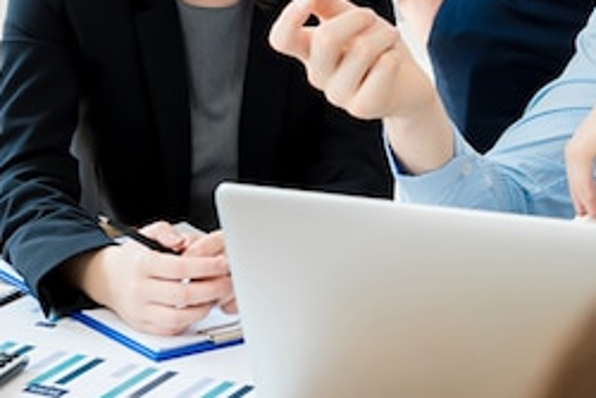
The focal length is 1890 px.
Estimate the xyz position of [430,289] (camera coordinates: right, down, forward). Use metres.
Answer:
(0.09, 0.06, 1.33)

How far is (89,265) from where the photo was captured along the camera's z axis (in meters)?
1.74

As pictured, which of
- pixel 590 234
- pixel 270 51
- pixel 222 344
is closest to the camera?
pixel 590 234

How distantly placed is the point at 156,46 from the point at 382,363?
0.77m

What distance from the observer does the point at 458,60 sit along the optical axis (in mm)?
2757

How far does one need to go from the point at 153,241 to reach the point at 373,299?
0.47m

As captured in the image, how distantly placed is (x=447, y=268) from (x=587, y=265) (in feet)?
0.32

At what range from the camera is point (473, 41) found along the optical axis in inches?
107

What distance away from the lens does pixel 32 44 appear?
206 cm

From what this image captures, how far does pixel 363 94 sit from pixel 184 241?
0.23 meters

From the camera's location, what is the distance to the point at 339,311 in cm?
138

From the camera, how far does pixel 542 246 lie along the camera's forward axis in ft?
4.22

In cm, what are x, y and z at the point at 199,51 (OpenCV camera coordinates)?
(-11, -17, 213)

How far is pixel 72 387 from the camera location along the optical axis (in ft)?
5.10

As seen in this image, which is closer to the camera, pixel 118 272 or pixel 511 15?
pixel 118 272

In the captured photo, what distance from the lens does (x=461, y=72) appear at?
2.75 meters

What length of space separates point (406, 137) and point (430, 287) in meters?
0.48

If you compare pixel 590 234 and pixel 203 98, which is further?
pixel 203 98

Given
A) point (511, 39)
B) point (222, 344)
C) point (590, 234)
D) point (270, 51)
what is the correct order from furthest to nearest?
point (511, 39)
point (270, 51)
point (222, 344)
point (590, 234)

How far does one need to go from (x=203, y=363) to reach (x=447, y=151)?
1.18ft

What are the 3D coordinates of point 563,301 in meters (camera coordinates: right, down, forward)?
(0.18, 0.07, 1.31)

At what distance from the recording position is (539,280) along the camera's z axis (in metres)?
1.30

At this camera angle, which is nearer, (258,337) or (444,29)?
(258,337)
